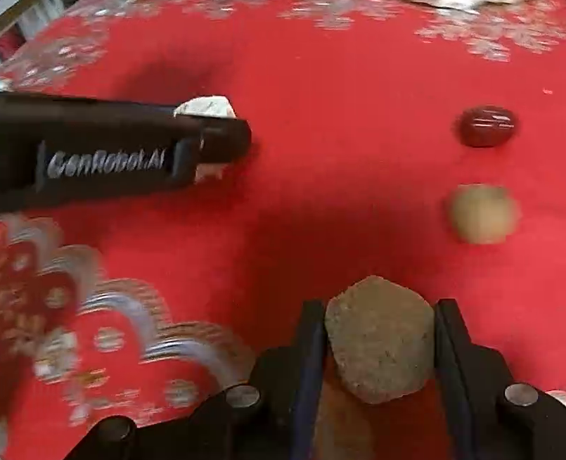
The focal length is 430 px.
pixel (7, 244) vs pixel (180, 269) nearer camera	pixel (180, 269)
measured distance pixel (7, 244) to pixel (126, 242)	0.099 m
pixel (374, 332) range from camera	0.110 m
pixel (420, 324) z distance from camera	0.109 m
shallower of pixel (263, 77) and pixel (559, 120)	pixel (559, 120)
